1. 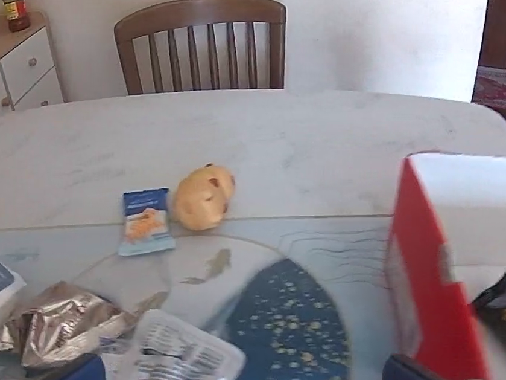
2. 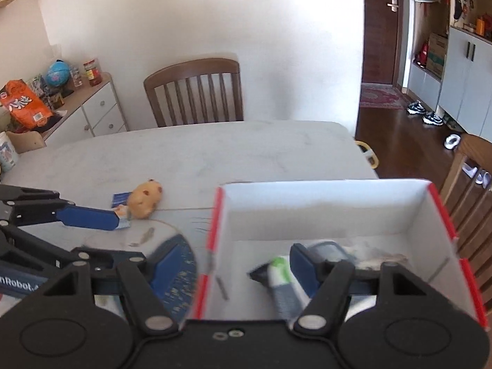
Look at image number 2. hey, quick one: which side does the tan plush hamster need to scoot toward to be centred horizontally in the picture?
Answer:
right
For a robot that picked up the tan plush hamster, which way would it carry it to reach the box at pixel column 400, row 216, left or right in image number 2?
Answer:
right
